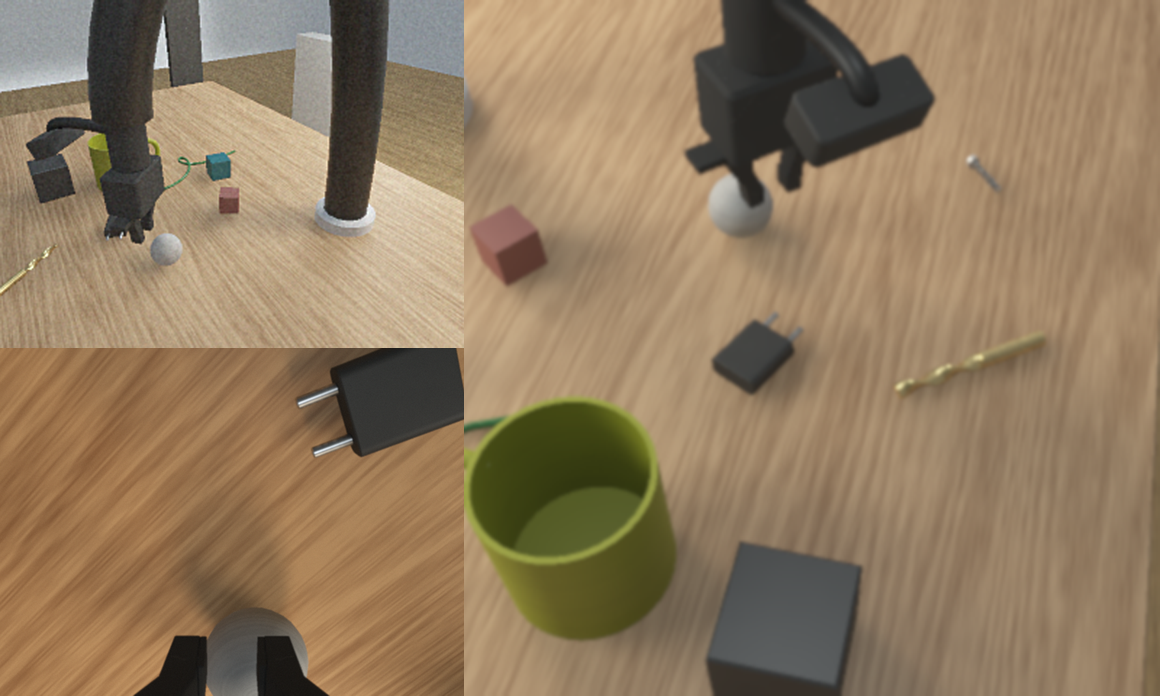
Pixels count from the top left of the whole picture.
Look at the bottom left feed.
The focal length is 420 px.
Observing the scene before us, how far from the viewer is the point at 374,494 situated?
17.0 cm

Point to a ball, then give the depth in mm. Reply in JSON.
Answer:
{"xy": [241, 649], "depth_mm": 155}

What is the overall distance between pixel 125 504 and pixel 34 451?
39 millimetres

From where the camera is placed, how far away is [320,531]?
0.578 feet

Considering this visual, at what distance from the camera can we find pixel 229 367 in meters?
0.154

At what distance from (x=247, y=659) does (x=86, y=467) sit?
0.095m

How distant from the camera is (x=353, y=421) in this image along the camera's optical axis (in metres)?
0.146

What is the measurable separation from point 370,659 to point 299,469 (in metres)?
0.099

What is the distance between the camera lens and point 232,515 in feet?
0.571

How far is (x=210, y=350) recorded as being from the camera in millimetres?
152

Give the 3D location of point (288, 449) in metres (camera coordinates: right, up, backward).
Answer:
(0.022, 0.028, -0.164)

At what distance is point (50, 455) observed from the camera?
0.166 m

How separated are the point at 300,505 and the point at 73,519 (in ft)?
0.304

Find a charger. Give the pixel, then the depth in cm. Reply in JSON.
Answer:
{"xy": [392, 397], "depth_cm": 14.3}

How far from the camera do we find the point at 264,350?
152 millimetres

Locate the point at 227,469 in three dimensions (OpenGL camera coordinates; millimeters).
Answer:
(-2, 21, -167)
